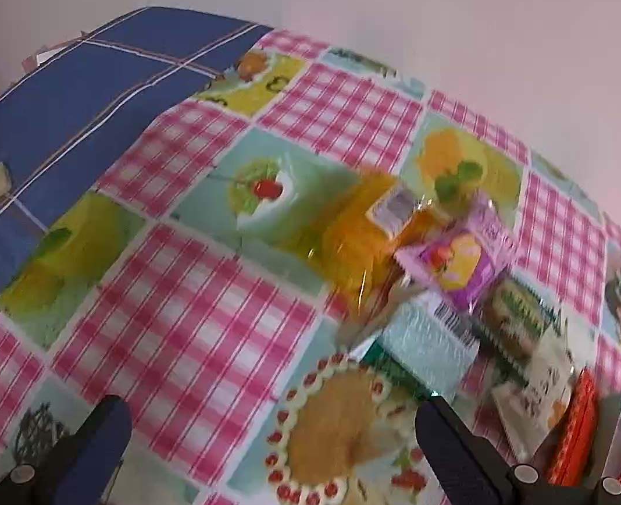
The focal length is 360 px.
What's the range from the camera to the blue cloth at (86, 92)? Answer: 28.7cm.
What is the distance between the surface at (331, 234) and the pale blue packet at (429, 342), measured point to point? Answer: 8.0cm.
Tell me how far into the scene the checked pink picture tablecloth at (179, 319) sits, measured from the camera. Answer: 19.1cm.
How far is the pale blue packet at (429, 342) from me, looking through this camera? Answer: 18.4cm.
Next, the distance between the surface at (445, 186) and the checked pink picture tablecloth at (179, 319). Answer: 22.9cm.
